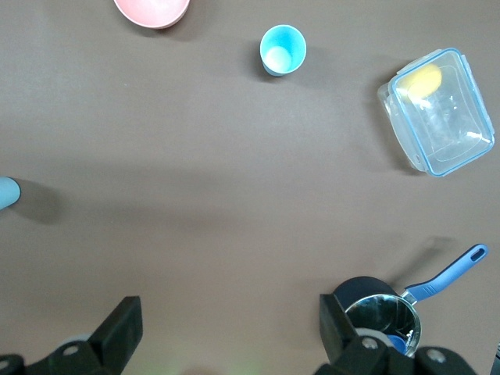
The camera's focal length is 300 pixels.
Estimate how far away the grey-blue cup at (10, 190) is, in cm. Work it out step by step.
True size ≈ 5.6 cm
Edge pixels: (10, 177), (10, 205)
Apparent size = 205 - 177 = 28 px
Distance = focal length × true size / apparent size = 300 × 5.6 / 28 = 60.0 cm
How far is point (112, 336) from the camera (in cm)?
11.8
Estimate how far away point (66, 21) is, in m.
0.547
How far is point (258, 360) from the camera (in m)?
0.683
